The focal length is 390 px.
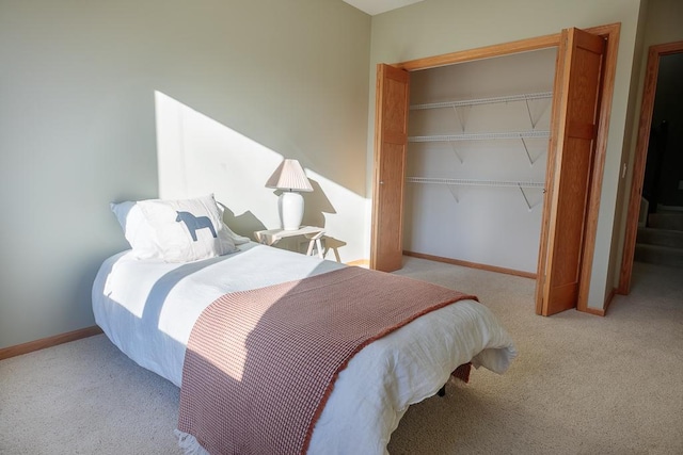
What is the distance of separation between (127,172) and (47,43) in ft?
2.65

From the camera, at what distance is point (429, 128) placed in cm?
481

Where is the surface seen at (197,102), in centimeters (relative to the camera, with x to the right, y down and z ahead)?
(-106, -92, 288)

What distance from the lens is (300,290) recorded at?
1832 mm

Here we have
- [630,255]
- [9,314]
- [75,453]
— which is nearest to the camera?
[75,453]

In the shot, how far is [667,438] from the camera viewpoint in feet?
5.55

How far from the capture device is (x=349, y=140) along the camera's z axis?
4.25 metres

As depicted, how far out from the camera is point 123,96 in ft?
8.23

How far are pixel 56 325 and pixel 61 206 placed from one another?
739 mm

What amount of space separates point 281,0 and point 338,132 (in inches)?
51.5

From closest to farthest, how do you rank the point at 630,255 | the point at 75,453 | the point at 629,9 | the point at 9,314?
the point at 75,453 < the point at 9,314 < the point at 629,9 < the point at 630,255

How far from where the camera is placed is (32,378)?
6.67ft

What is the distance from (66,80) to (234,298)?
174cm

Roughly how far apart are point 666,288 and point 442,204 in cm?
235

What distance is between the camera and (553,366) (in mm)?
2301

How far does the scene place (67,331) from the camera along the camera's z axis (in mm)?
2449

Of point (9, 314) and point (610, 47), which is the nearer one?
point (9, 314)

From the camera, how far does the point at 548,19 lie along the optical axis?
3.23 metres

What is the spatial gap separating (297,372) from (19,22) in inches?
93.9

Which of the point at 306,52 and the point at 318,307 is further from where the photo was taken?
the point at 306,52

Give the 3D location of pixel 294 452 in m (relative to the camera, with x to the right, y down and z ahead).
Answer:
(-0.14, 0.68, 1.19)

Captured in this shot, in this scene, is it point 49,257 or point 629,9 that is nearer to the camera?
point 49,257

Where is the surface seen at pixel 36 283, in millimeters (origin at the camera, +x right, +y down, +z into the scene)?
(-1792, 333, 2299)
